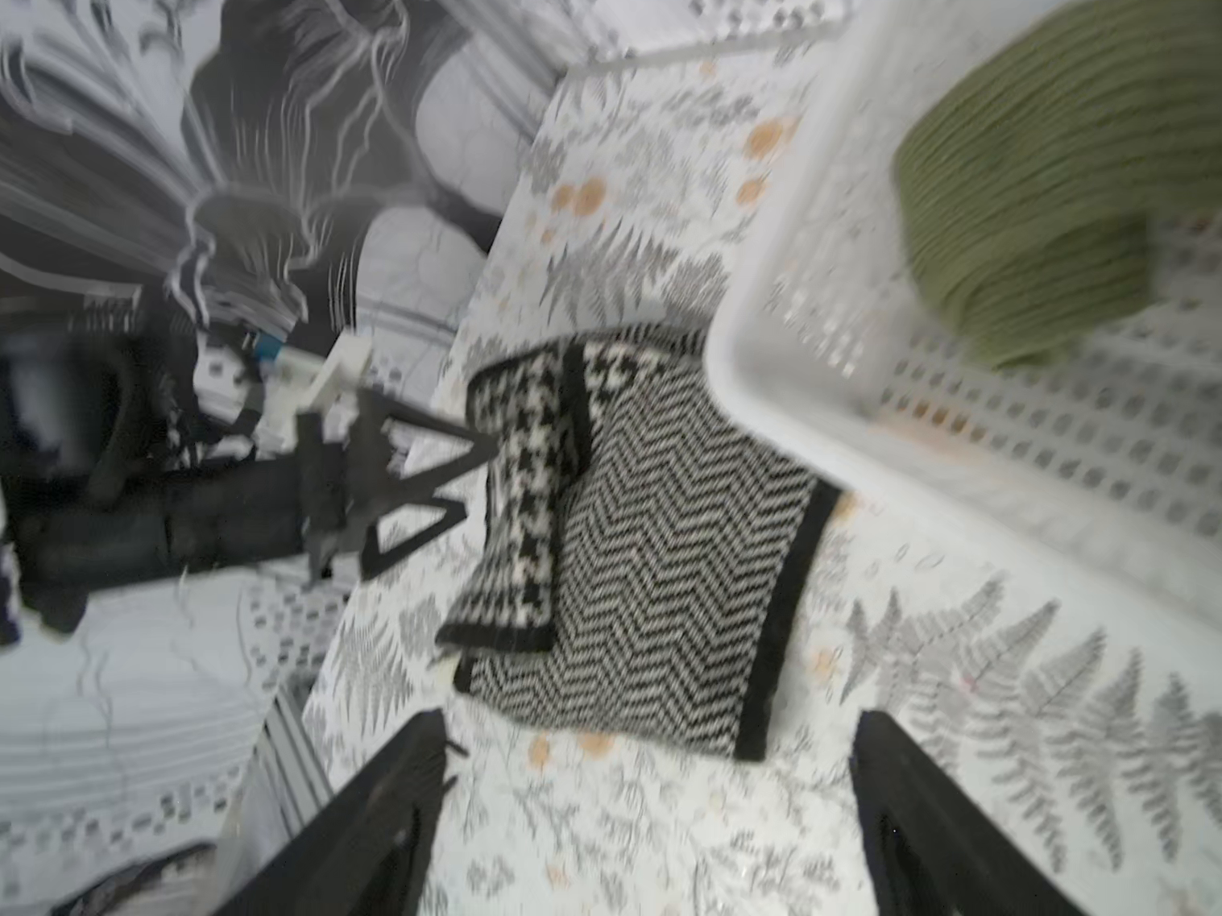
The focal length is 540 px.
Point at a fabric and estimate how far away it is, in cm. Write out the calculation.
Location: (1087, 132)
Opposite edges: (1031, 31), (1150, 284)
Apparent size = sqrt((1150 - 1031)^2 + (284 - 31)^2) = 280 px
True size: about 10.4 cm
Distance from the camera = focal length * true size / apparent size = 540 * 10.4 / 280 = 20.1 cm
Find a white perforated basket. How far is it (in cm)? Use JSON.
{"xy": [1077, 467], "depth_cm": 24.3}
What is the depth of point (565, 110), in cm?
56.0
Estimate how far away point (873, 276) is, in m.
0.295
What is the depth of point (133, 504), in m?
0.252
